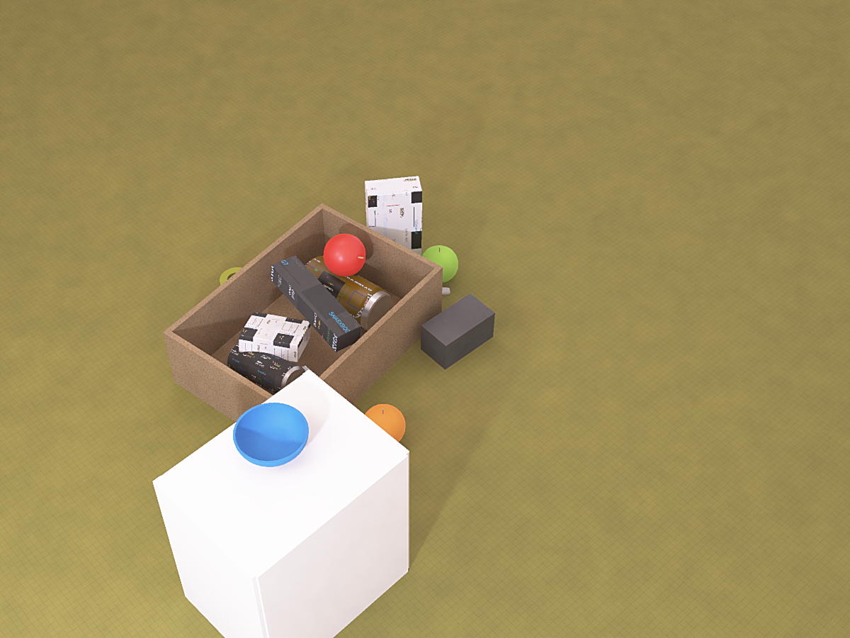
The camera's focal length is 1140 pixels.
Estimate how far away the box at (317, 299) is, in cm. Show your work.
Actual size ≈ 5.5 cm
Opposite edges: (302, 314), (328, 290)
Size in the image = √((328 - 302)² + (314 - 290)²) = 35 px
Depth = focal length · actual size / size in the image = 1140 · 5.5 / 35 = 179.1 cm
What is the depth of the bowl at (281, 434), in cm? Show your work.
Actual size ≈ 9.2 cm
Opposite edges: (233, 434), (308, 434)
Size in the image = 308 - 233 = 75 px
Depth = focal length · actual size / size in the image = 1140 · 9.2 / 75 = 139.8 cm
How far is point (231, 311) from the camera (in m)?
1.883
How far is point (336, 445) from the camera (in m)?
1.431
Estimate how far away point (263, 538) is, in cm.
133.8
